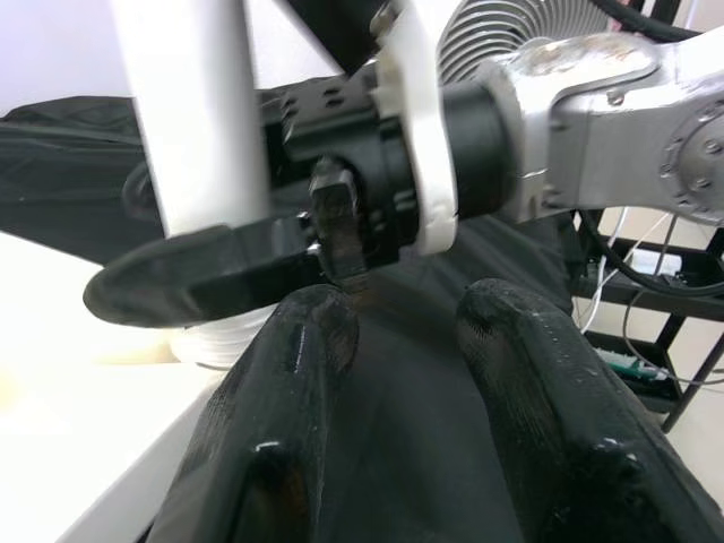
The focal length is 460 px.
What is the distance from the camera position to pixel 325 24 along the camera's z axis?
0.364 feet

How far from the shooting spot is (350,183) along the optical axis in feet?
0.403

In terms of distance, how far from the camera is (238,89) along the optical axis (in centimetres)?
13.1

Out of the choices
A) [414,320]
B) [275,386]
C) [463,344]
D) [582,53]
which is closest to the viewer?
[275,386]

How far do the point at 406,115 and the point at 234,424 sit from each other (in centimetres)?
9.5

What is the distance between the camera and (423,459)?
0.173m

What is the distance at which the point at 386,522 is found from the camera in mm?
155

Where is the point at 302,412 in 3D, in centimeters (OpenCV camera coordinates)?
(-0.9, 1.9, 6.1)

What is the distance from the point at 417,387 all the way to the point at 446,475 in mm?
41

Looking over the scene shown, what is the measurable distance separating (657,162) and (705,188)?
0.059ft

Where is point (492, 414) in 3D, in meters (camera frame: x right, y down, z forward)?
(0.023, 0.027, 0.085)

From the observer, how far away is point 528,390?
6.6 cm

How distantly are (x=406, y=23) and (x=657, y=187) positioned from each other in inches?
3.95

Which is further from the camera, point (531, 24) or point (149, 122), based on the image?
point (531, 24)

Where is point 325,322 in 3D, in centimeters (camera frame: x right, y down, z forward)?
(-0.8, 1.0, 8.3)

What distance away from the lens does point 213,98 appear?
0.128 m

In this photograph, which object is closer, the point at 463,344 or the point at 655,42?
the point at 463,344

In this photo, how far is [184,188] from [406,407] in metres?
0.121

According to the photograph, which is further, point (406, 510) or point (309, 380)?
point (406, 510)

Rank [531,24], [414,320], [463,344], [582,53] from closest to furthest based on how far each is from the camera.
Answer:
[463,344] < [582,53] < [414,320] < [531,24]

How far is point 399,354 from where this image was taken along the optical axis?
0.708 feet

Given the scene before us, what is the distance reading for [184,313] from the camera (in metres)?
0.128

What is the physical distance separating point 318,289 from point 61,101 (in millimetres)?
554
